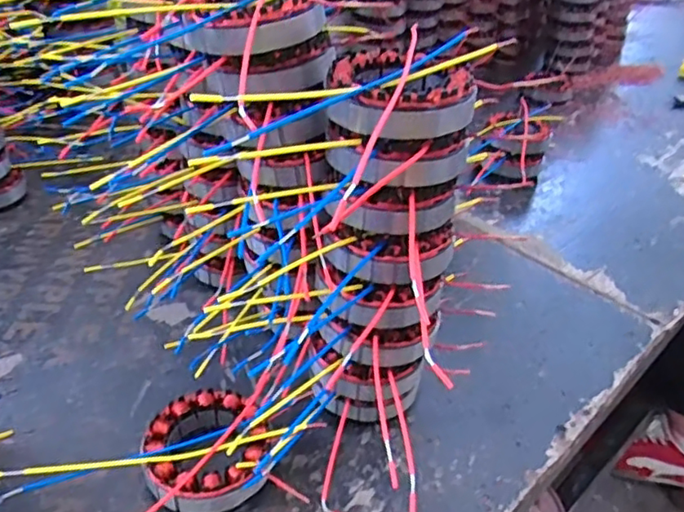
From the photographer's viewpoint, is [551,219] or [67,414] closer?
[67,414]

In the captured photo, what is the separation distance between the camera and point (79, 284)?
585 millimetres

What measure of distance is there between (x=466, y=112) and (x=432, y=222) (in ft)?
0.23

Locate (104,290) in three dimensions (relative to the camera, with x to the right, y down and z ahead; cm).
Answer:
(-22.6, 3.3, 58.0)

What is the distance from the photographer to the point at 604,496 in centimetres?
101.9

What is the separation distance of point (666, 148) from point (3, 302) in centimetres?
88.5

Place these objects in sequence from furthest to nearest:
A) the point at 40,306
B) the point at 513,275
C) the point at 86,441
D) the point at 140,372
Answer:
the point at 513,275, the point at 40,306, the point at 140,372, the point at 86,441

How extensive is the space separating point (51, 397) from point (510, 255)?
1.503 ft

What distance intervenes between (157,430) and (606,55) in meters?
1.11

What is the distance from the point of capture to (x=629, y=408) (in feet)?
3.33

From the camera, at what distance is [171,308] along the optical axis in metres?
0.57

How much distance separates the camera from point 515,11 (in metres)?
1.16

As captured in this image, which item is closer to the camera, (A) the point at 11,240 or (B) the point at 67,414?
(B) the point at 67,414

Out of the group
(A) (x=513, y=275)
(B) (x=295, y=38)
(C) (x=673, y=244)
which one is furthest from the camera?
(C) (x=673, y=244)

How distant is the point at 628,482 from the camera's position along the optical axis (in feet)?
3.39

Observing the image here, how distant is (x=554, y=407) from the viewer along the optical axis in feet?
1.61

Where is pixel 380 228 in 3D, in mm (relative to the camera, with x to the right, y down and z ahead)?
(24, -17, 372)

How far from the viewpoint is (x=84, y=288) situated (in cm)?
58.0

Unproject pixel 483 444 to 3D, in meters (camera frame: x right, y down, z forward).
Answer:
(0.107, 0.142, 0.459)

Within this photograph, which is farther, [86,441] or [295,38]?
[86,441]

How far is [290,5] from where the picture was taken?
362 millimetres

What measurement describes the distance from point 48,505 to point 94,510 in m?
0.03

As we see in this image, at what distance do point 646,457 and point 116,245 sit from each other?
909mm
